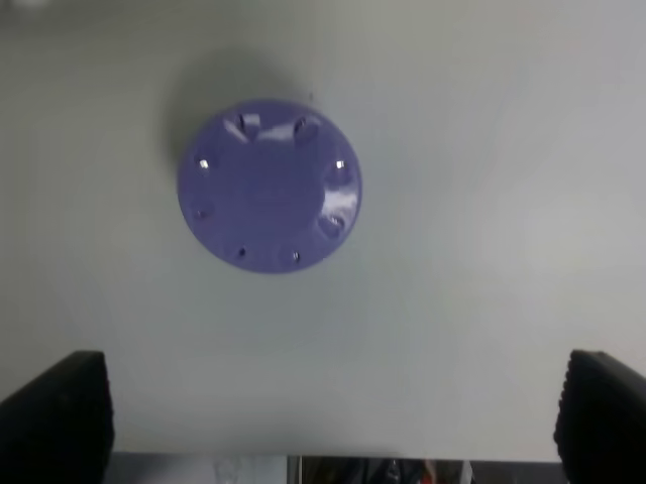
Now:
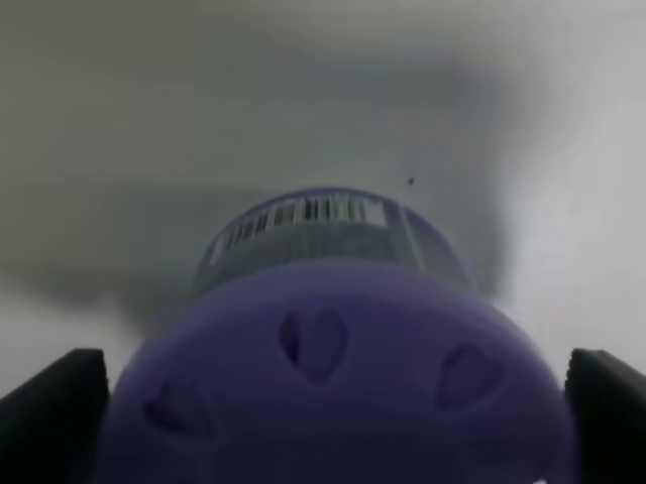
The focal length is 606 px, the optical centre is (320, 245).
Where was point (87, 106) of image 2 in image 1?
[180, 66]
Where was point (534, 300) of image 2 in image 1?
[392, 146]
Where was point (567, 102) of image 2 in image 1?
[388, 45]
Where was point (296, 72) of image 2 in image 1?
[267, 43]
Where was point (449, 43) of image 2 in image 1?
[331, 24]
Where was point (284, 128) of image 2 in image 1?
[264, 69]
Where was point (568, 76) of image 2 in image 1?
[386, 33]
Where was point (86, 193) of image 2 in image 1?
[180, 107]
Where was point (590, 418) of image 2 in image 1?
on the gripper
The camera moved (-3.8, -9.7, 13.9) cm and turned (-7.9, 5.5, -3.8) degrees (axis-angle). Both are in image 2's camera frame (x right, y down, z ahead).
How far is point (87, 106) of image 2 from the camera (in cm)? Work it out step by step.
Match in image 1: (180, 66)
Lens distortion: small
With the camera's turn undone = (180, 66) rotated by (7.9, -5.5, 3.8) degrees = (124, -48)
Disparity in y = -48 - 106 = -154 px
Pixels from centre = -48 - 245 = -293 px
Depth = (focal length * move down - pixels from centre * move ahead) / disparity = (606 * (-9.7) - (-293) * 13.9) / (-154) = (-5878.2 - (-4072.7)) / (-154) = -1805.5 / (-154) = 11.7 cm
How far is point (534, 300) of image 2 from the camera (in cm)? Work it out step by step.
Match in image 1: (392, 146)
Lens distortion: small
With the camera's turn undone = (392, 146) rotated by (7.9, -5.5, 3.8) degrees = (344, 62)
Disparity in y = 62 - 300 = -238 px
Pixels from centre = 62 - 245 = -183 px
Depth = (focal length * move down - pixels from centre * move ahead) / disparity = (606 * (-9.7) - (-183) * 13.9) / (-238) = (-5878.2 - (-2543.7)) / (-238) = -3334.5 / (-238) = 14.0 cm
